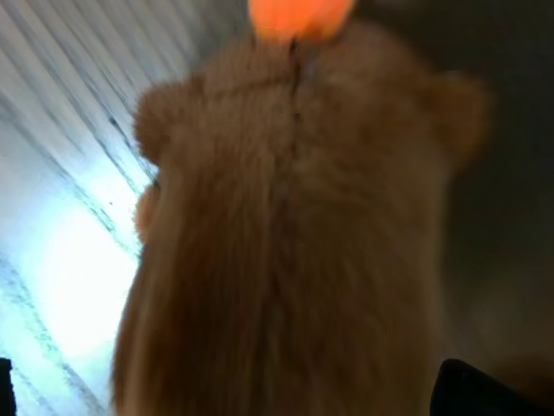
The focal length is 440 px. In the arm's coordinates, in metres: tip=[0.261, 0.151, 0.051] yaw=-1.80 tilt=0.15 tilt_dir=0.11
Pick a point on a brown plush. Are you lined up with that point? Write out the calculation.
Brown plush: pixel (308, 143)
Spot straight below the gripper: (223, 267)
Gap right in the image ~ 0.018 m
Gap up in the image ~ 0.050 m
Image right, in the arm's axes = (cos(yaw), sin(yaw)) = (cos(-1.80), sin(-1.80)) = (-0.227, -0.974)
Image up, in the arm's axes = (-sin(yaw), cos(yaw)) = (0.974, -0.227)
Move = gap right * image right + gap up * image up = 0.018 * (-0.227, -0.974) + 0.050 * (0.974, -0.227) = (0.045, -0.029) m
New position = tip + move = (0.261, 0.151) + (0.045, -0.029) = (0.306, 0.122) m
Length of the move = sqrt(0.045**2 + (-0.029)**2) = 0.054 m
Lined up (within 0.02 m)? 0.054 >= 0.02, so no
